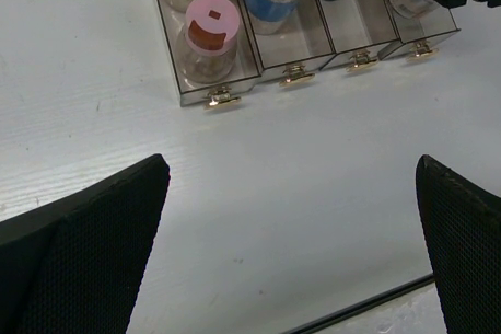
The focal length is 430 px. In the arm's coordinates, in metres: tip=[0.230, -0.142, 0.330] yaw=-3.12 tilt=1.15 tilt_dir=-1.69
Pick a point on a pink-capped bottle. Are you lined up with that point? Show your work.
Pink-capped bottle: at (213, 22)
Spot straight below the gripper: (209, 198)
Offset right in the picture ~ -0.015 m
Offset up in the picture ~ 0.144 m
Picture right, in the arm's axes = (cos(yaw), sin(yaw)) = (cos(-3.12), sin(-3.12)) = (-1.000, -0.022)
Picture up, in the arm's axes = (-sin(yaw), cos(yaw)) = (0.022, -1.000)
Move = offset right * picture right + offset up * picture up = -0.015 * (-1.000, -0.022) + 0.144 * (0.022, -1.000) = (0.018, -0.144) m
Goal = tip + move = (0.230, -0.142) + (0.018, -0.144) = (0.248, -0.286) m
Distance to move = sqrt(0.018**2 + (-0.144)**2) = 0.145 m
Lined up (within 0.02 m)? 0.145 >= 0.02, so no
